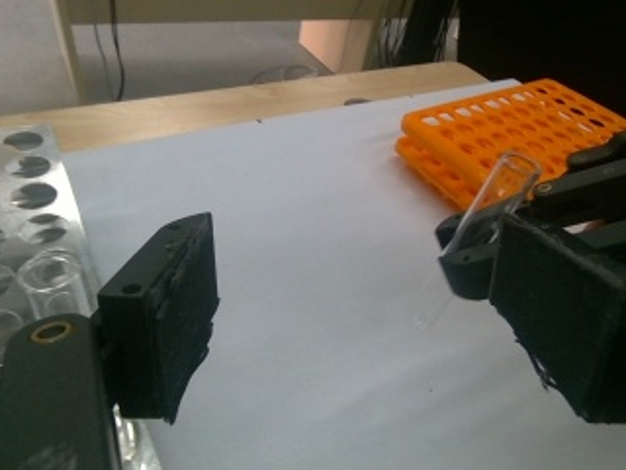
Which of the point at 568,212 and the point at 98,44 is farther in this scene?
the point at 98,44

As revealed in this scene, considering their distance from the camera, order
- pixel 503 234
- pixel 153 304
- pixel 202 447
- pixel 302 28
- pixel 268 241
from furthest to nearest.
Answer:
pixel 302 28, pixel 268 241, pixel 202 447, pixel 503 234, pixel 153 304

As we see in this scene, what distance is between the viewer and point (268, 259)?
0.951 ft

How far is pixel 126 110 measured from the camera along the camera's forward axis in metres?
0.42

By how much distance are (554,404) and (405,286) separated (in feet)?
0.36

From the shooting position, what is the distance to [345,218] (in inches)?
13.08

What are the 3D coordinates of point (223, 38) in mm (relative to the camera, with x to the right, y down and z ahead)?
(-456, -1008, 2167)

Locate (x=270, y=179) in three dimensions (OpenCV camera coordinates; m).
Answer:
(-0.035, -0.046, 0.350)

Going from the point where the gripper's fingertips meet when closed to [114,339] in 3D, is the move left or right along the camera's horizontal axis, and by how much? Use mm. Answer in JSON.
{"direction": "left", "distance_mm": 42}

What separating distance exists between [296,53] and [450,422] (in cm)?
221.5

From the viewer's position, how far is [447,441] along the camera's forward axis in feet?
0.73

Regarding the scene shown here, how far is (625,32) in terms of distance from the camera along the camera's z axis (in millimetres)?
928

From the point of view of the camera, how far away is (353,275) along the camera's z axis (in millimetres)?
293

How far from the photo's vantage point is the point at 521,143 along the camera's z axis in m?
0.36

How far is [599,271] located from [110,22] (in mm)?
1527

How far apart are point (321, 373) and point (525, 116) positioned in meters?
0.32

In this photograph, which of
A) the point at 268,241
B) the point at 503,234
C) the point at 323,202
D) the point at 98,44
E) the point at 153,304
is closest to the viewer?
the point at 153,304

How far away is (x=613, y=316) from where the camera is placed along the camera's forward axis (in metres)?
0.07

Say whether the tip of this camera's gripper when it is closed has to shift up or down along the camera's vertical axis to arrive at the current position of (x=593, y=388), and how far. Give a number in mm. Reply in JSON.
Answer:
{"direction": "down", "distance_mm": 24}

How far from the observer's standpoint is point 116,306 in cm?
6.7

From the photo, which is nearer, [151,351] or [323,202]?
[151,351]

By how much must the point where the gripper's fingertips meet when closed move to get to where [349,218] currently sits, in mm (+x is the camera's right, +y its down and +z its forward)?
(19, -15, 221)

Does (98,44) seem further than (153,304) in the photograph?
Yes

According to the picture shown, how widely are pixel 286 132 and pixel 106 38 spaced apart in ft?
4.31

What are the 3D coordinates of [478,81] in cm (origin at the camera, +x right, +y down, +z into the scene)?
(24.0, -22.3, 61.6)

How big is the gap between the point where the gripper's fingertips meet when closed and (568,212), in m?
0.12

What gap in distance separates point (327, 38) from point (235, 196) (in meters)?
1.89
